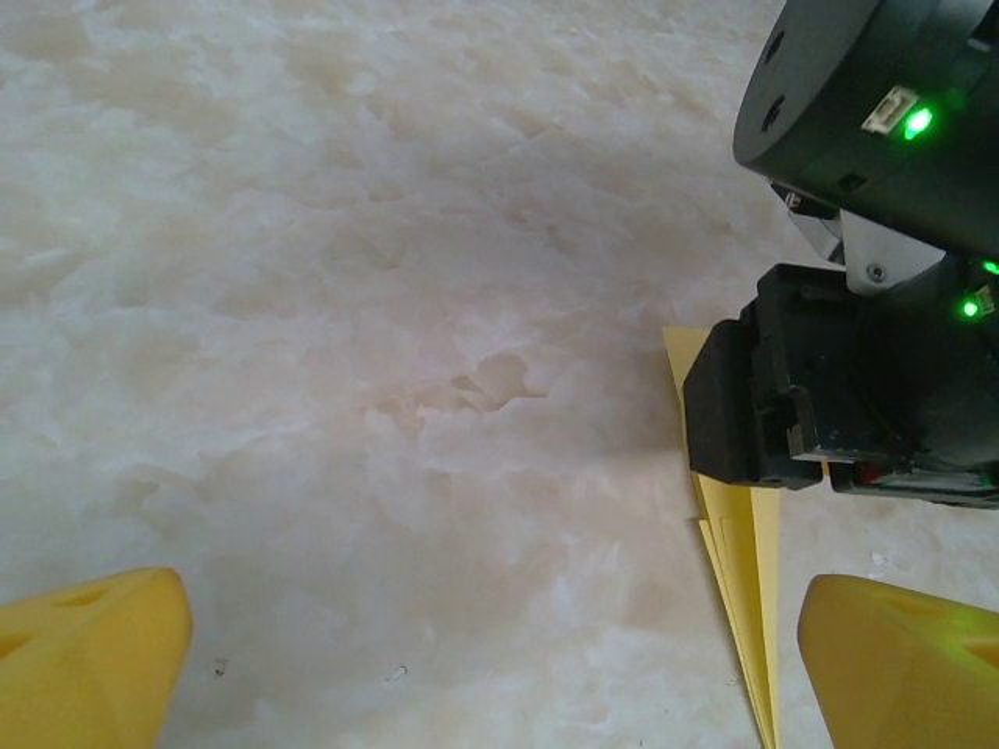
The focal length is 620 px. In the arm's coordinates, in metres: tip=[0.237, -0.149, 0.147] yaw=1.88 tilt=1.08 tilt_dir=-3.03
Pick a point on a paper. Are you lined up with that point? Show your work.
Paper: pixel (742, 539)
Spot straight below the gripper: (351, 698)
Error right in the image ≈ 0.165 m
Error up in the image ≈ 0.072 m
Image right, in the arm's axes = (cos(yaw), sin(yaw)) = (cos(1.88), sin(1.88)) = (-0.304, 0.953)
Image up, in the arm's axes = (-sin(yaw), cos(yaw)) = (-0.953, -0.304)
Move = error right × image right + error up × image up = 0.165 × (-0.304, 0.953) + 0.072 × (-0.953, -0.304) = (-0.119, 0.135) m
Target = tip + move = (0.237, -0.149) + (-0.119, 0.135) = (0.118, -0.014) m
Length of the move = √((-0.119)² + 0.135²) = 0.180 m
Lined up (within 0.02 m)? 0.180 ≥ 0.02, so no
